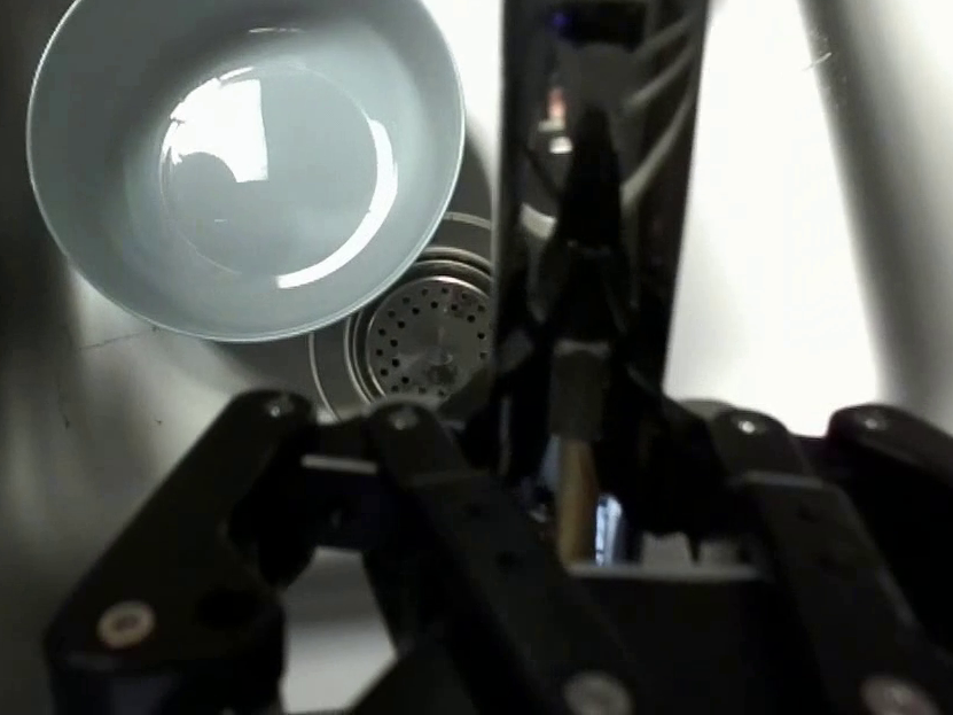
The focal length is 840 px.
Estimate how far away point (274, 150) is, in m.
0.407
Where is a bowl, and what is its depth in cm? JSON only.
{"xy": [247, 122], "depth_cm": 41.0}
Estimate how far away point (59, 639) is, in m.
0.082
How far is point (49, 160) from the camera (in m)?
0.355
